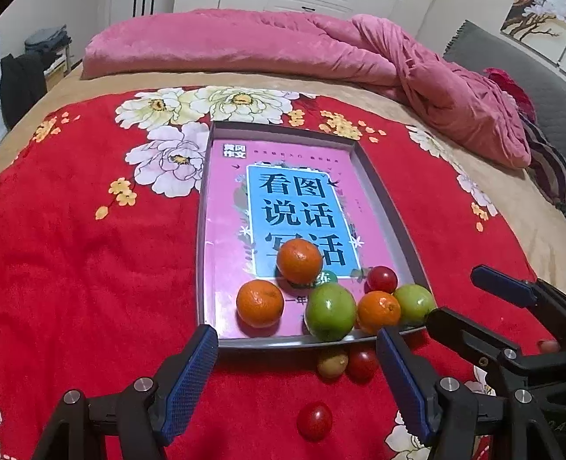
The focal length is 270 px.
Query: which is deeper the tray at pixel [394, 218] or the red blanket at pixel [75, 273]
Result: The tray
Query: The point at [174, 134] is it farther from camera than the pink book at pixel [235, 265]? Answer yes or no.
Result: Yes
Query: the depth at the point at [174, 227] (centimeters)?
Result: Approximately 26.8 centimeters
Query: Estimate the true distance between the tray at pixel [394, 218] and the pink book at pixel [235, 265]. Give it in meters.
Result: Approximately 0.203 meters
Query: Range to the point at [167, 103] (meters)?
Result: Approximately 0.408 meters
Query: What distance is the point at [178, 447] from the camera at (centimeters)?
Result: Approximately 14.2 centimeters
